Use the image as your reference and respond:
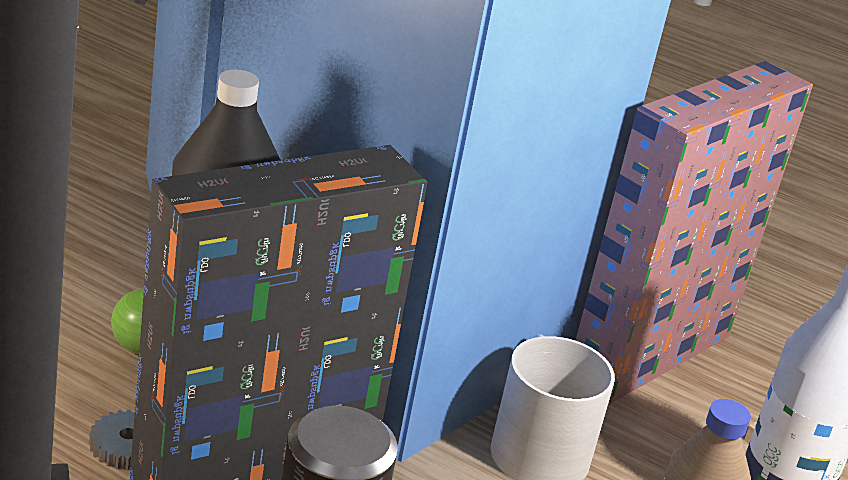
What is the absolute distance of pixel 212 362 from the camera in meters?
1.079

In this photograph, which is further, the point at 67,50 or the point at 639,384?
the point at 639,384

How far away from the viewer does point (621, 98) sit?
125.7 centimetres

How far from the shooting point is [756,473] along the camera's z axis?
1210mm

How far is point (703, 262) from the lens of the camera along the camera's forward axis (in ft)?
4.518

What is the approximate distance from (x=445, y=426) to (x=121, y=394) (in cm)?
28.0

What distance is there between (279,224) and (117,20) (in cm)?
93.7

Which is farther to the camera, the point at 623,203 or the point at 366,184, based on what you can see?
the point at 623,203

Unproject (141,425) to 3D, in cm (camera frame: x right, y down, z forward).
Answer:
(-21.4, 14.0, 113.5)

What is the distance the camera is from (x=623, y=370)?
4.486 feet

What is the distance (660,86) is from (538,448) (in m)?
0.861

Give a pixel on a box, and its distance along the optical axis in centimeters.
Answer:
[268,306], 107.8 centimeters

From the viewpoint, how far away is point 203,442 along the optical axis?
1119 mm

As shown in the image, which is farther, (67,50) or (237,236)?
(237,236)

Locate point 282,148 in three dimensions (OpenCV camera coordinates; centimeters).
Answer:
(-11.7, -7.6, 123.8)

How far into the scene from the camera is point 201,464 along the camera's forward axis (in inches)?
44.51

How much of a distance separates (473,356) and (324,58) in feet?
0.948

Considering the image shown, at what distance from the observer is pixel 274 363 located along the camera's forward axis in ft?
3.649
